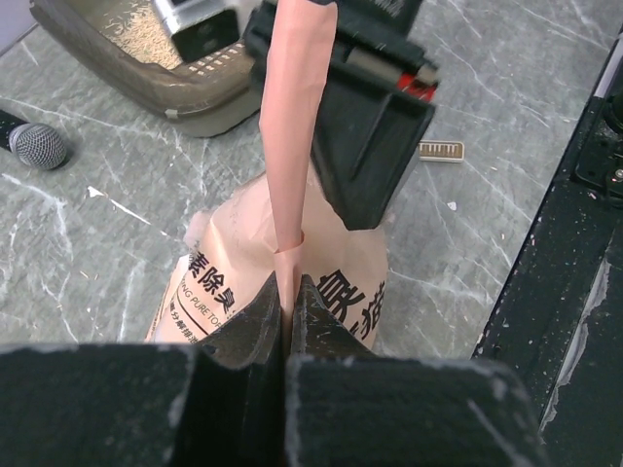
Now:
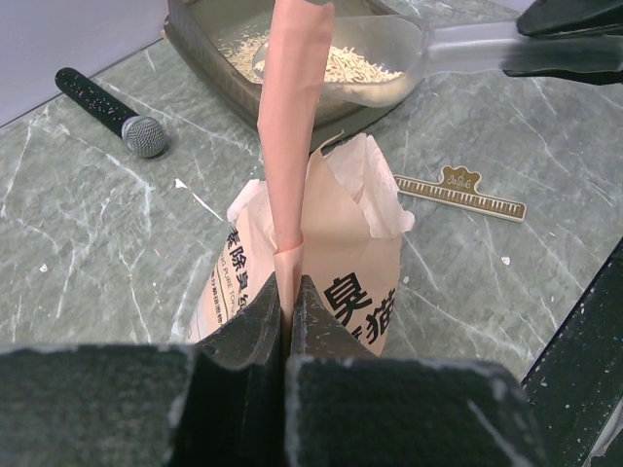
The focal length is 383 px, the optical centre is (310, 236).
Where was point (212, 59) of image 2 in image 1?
[93, 43]
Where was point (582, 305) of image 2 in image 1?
[532, 237]
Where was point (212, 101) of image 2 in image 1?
[112, 89]
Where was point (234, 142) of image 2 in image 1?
[145, 133]
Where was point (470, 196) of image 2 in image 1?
hidden
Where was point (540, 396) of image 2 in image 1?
[504, 338]
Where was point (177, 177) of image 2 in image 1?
[89, 185]
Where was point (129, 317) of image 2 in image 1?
hidden
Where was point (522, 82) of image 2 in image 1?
[442, 7]
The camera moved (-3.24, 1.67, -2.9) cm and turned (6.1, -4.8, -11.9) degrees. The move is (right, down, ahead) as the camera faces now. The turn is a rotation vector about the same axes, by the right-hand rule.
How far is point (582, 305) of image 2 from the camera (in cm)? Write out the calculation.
Same point in image 1: (532, 237)
Lens distortion: small
With the camera's turn undone = (532, 237) rotated by (-6.1, 4.8, 11.9) degrees = (570, 331)
Parallax in y = 331 - 305 = 26 px
Pixels from centre = 331 - 236 = 95 px
Depth = (focal length * move down - pixels from centre * move ahead) / parallax = (383 * 1.67 - 95 * (-2.9)) / 26 = (639.61 - (-275.5)) / 26 = 915.11 / 26 = 35.2 cm
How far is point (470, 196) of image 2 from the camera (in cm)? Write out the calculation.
Same point in image 1: hidden, so can't triangulate
Depth ≈ 42.4 cm
